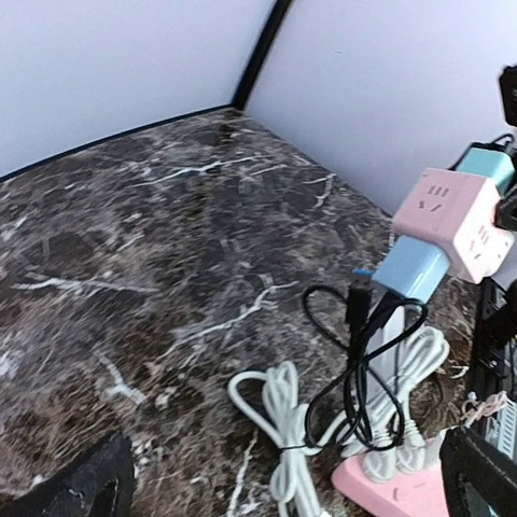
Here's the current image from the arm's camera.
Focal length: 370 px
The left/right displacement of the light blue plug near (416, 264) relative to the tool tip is 8.5 cm right.
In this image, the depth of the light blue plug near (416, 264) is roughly 23.7 cm.
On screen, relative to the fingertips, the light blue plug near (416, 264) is higher.
